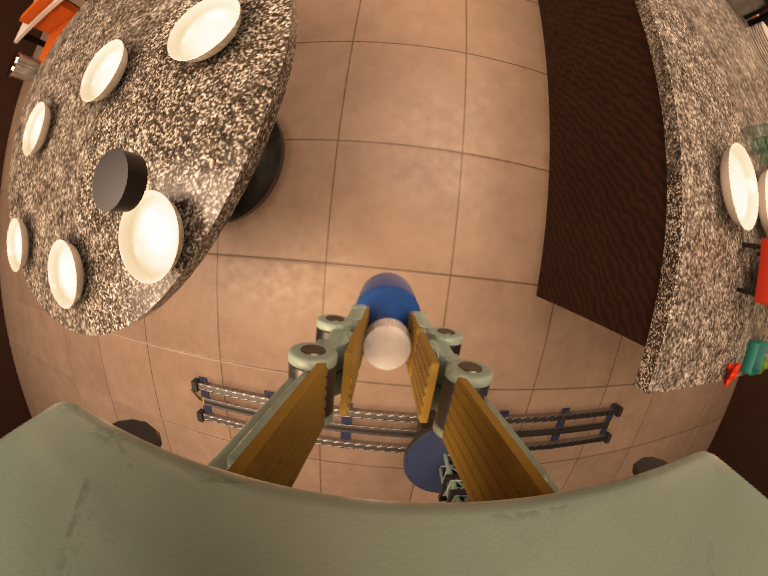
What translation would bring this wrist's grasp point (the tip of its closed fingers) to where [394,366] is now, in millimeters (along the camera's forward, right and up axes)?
(-12, 4, -14)

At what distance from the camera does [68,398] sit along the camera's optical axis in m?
1.674

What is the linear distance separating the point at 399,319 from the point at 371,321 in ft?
0.065

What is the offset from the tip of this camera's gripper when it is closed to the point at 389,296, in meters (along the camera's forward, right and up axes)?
(0.031, 0.002, 0.028)

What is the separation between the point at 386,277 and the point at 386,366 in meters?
0.110

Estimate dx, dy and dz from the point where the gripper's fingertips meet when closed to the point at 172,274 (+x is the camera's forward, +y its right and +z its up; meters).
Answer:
(0.323, -0.435, 0.062)

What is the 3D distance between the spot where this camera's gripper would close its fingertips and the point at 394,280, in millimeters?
80

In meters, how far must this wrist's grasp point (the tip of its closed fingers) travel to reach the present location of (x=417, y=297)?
1.273

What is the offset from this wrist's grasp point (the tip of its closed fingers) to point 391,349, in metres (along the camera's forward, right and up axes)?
(-0.014, 0.003, -0.003)

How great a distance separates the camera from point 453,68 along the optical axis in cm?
125.5

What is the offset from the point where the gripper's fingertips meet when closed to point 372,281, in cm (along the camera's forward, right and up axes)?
(7.8, -1.2, 4.0)

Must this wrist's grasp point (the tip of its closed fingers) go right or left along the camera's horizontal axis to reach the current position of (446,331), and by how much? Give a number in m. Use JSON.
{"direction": "right", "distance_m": 0.034}

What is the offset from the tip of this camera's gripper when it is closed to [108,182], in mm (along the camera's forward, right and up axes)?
(4, -274, 139)

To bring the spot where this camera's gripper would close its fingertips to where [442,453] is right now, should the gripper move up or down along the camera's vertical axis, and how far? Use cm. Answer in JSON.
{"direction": "down", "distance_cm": 77.8}

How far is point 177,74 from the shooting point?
0.444 metres

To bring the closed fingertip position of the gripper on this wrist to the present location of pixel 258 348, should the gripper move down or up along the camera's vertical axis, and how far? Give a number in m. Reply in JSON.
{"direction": "down", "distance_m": 0.289}

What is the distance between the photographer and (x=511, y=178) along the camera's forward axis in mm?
1354

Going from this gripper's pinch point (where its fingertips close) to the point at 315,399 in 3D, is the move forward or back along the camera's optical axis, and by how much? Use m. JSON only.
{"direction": "back", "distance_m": 0.095}

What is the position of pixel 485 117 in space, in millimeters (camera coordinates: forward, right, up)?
(1301, 507, 851)

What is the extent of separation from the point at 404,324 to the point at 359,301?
0.053 meters
